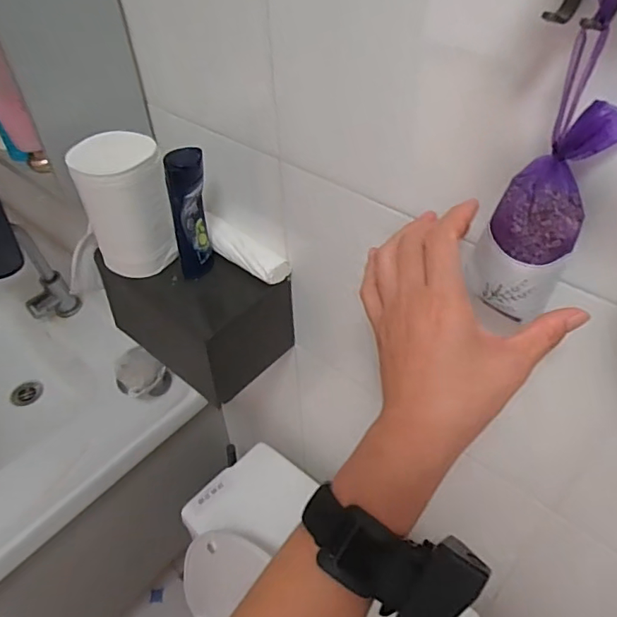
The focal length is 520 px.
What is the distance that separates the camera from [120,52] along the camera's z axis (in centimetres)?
51.7

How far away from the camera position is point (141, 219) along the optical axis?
519 millimetres

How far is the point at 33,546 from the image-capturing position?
2.530ft

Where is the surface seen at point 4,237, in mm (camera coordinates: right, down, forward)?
(-435, -101, 740)

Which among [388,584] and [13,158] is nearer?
[388,584]

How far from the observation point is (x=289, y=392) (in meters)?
0.77

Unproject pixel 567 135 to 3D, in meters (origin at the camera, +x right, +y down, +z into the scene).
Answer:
(0.134, -0.089, 0.268)

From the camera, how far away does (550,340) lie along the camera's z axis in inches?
11.81

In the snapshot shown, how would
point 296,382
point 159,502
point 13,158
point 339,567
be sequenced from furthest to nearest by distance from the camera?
point 159,502
point 296,382
point 13,158
point 339,567

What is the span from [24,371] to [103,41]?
2.807 feet

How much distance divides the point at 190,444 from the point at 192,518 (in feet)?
0.72

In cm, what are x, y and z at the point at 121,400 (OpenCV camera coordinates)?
(-33.1, 16.3, 91.6)

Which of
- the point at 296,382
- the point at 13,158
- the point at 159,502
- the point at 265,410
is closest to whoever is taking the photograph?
the point at 13,158

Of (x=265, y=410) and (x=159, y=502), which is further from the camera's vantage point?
(x=159, y=502)

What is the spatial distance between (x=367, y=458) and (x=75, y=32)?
0.46 m

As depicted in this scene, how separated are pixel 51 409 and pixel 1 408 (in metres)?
0.12

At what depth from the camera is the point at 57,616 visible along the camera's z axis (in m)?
0.94

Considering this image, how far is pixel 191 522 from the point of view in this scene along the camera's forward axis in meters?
0.75

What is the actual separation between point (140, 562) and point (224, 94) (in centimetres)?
93.3

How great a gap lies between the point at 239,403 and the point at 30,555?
1.272ft

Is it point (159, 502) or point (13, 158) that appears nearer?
point (13, 158)

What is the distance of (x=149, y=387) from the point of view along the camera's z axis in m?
0.85

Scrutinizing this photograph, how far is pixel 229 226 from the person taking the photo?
57.5cm
